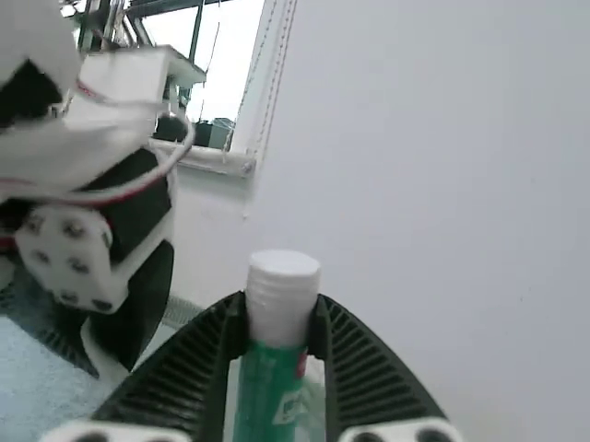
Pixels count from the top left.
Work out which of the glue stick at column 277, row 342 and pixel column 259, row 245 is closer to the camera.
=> The glue stick at column 277, row 342 is closer to the camera.
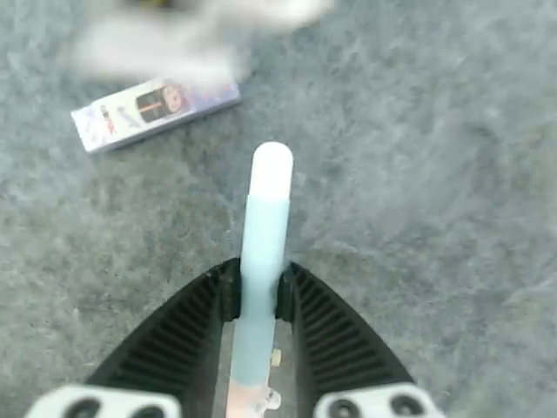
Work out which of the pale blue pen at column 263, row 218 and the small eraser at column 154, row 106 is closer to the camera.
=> The pale blue pen is closer to the camera.
